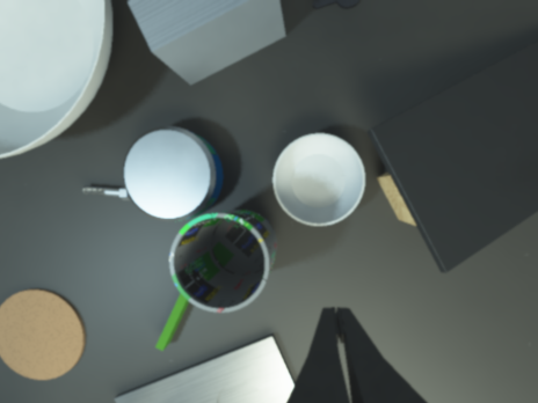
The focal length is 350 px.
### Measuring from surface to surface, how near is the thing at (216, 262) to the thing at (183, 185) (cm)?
1.3 centimeters

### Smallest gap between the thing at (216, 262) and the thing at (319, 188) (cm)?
2.0 centimeters

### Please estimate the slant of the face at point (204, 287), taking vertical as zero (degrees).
1°

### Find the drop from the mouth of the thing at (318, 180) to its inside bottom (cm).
2.5 centimeters

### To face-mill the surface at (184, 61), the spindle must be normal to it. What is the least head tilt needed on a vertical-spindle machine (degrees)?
90°

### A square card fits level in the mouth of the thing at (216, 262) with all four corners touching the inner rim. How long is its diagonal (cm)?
6.8 centimeters

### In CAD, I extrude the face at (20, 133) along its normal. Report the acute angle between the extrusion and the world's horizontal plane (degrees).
45°

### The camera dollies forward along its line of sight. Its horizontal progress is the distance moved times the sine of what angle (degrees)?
7°

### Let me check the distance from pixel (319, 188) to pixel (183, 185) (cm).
12.4 centimeters

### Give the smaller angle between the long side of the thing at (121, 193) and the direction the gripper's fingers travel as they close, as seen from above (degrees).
4°

